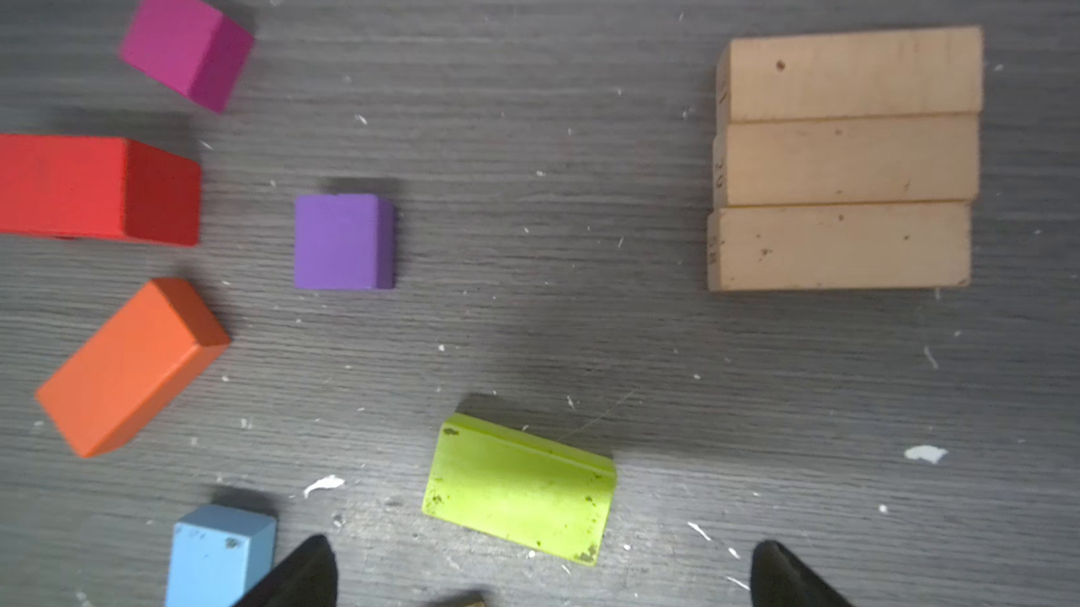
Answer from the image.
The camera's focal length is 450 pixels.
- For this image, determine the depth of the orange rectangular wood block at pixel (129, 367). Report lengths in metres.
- About 0.155 m.
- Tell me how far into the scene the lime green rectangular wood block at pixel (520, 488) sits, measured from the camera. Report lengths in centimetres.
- About 14.6 cm.
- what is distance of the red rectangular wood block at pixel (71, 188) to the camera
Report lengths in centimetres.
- I'd say 14.1 cm.
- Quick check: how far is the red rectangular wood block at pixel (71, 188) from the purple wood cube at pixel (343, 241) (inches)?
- 3.3 in
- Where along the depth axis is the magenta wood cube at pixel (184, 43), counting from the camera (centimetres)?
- Close to 15.3 cm.
